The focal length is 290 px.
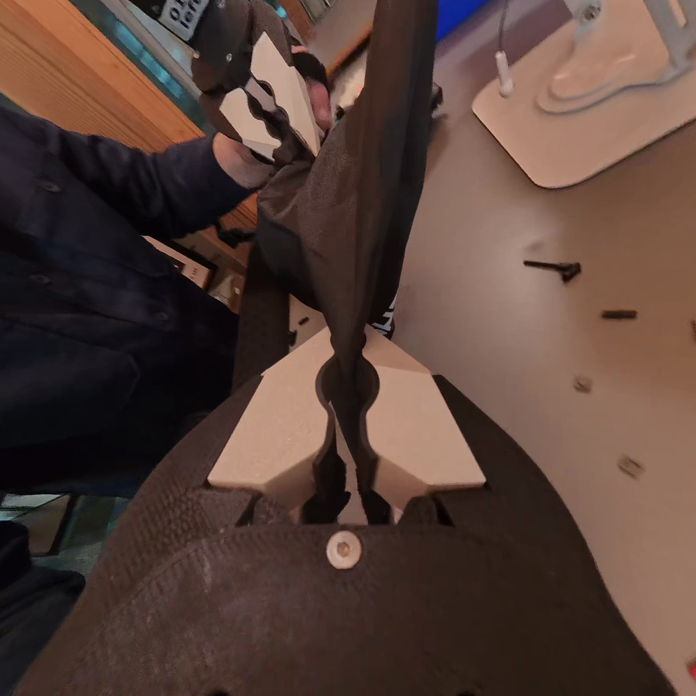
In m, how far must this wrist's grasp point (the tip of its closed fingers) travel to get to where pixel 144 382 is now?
0.356

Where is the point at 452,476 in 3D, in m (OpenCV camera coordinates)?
(0.023, 0.029, 0.065)

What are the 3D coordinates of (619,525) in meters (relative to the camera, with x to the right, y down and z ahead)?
(0.146, 0.095, 0.157)

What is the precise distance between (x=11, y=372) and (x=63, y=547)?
3.813m

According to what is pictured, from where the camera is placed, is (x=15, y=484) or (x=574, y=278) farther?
(x=15, y=484)

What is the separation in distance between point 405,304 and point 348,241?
0.705 ft

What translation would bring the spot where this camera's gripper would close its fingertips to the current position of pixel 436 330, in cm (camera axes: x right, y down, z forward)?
(8.3, -0.2, 12.1)

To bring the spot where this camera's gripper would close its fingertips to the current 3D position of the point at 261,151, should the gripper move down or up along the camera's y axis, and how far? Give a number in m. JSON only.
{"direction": "up", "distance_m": 0.140}

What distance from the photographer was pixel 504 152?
12.26 inches

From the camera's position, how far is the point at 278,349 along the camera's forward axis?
389 mm

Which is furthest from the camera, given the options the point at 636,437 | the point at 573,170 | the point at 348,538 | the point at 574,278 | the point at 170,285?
the point at 170,285

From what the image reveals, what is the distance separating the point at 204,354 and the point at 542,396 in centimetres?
43.8

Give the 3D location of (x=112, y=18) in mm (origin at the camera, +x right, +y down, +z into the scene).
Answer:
(-2579, -3616, 3203)

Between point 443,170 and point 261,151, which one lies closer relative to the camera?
point 261,151

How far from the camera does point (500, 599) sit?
4.4 centimetres

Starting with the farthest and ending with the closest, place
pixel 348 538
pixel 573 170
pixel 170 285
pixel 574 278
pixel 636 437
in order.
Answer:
pixel 170 285, pixel 573 170, pixel 574 278, pixel 636 437, pixel 348 538

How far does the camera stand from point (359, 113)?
11.5 centimetres

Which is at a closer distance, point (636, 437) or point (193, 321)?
point (636, 437)

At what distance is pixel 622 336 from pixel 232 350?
487 millimetres

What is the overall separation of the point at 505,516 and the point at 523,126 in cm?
39.4

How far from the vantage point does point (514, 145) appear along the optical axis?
0.303 metres

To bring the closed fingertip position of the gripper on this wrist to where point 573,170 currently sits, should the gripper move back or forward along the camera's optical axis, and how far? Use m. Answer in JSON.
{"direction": "forward", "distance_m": 0.100}

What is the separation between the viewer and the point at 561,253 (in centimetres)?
23.3

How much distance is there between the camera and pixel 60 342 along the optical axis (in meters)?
0.309

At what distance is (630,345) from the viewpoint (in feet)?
0.606

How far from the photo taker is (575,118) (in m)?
0.272

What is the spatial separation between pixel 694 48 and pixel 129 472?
0.715 meters
